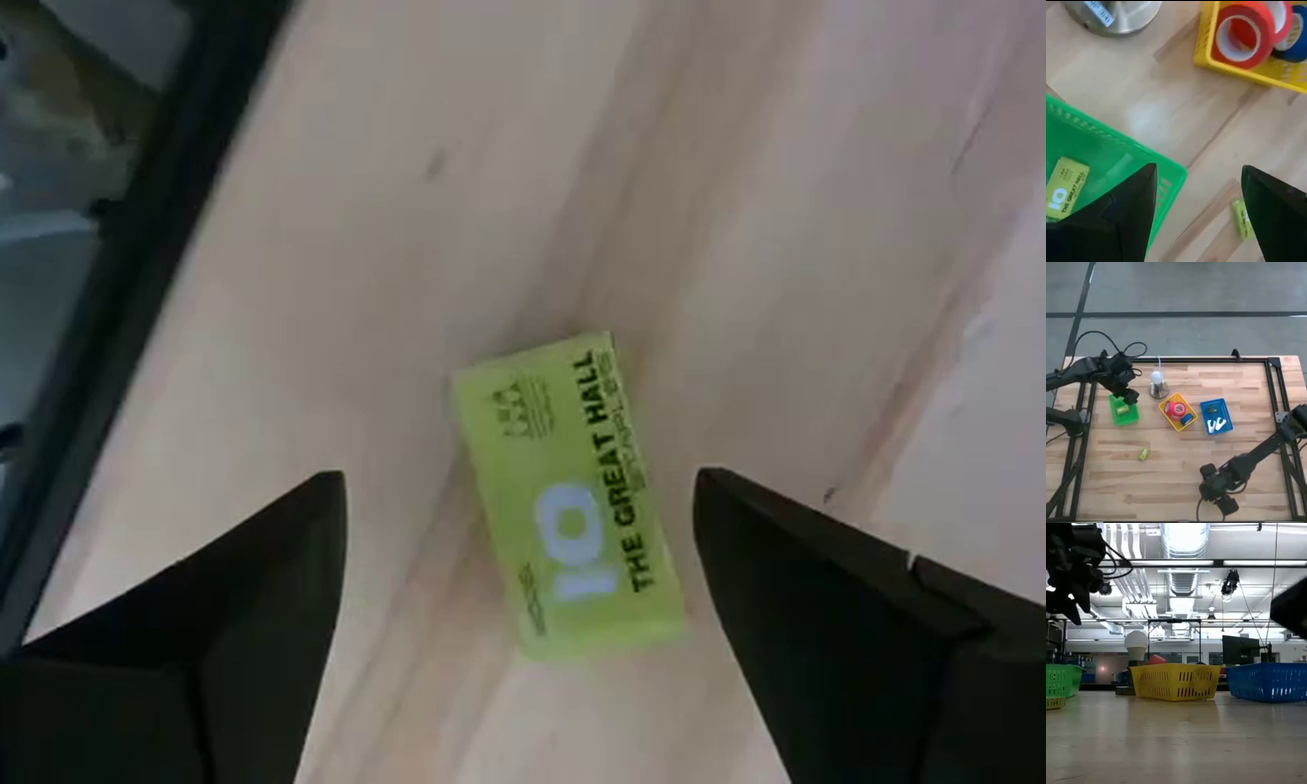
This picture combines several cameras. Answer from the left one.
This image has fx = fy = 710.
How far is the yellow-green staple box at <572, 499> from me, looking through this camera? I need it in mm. 118 millimetres
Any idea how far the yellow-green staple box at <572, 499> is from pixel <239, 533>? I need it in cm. 5.6 centimetres
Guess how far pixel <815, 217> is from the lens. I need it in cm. 12.9 centimetres
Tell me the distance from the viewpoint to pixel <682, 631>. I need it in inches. 5.1 inches
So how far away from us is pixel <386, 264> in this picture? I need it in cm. 13.9 centimetres
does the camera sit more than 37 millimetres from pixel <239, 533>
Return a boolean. true
